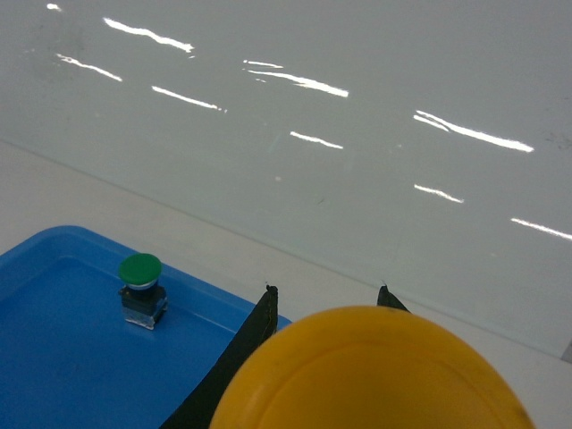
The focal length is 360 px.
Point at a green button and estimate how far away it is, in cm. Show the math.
Position in the image: (139, 268)
Edges: (119, 269), (161, 269)
Size in the image = 161 - 119 = 42 px
True size: about 3.7 cm
Distance = focal length * true size / size in the image = 360 * 3.7 / 42 = 31.7 cm
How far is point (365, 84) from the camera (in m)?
0.433
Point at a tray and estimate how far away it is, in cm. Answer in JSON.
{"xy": [80, 366], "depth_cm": 32.2}
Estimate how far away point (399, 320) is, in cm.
7.1
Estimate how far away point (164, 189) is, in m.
0.539
